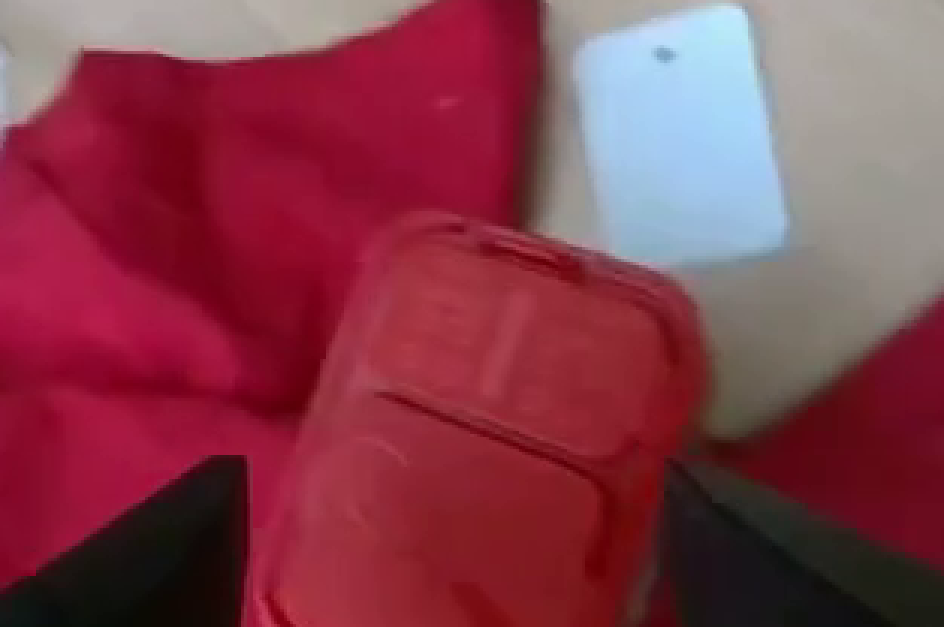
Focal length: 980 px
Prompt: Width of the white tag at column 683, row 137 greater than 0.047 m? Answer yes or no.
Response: No.

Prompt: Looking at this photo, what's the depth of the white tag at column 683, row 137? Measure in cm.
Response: 19.7 cm.

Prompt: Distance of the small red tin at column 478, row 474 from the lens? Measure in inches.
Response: 4.8 in.

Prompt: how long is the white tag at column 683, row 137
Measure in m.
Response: 0.051 m.

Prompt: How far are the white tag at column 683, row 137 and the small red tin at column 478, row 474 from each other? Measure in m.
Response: 0.108 m.

